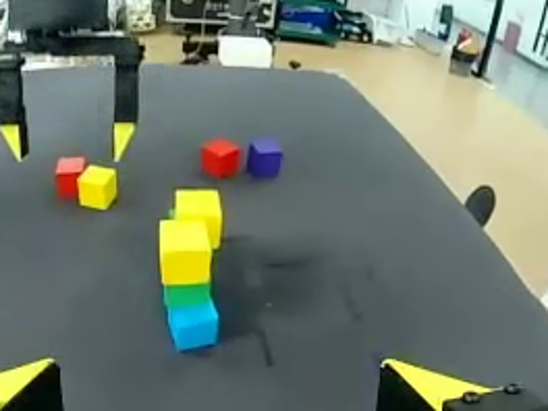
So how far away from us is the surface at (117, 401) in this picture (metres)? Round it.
0.26
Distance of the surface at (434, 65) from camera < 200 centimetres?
No.
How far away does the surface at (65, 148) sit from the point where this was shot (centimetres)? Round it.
50
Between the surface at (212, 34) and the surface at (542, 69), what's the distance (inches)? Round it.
119
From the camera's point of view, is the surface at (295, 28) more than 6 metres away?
No.
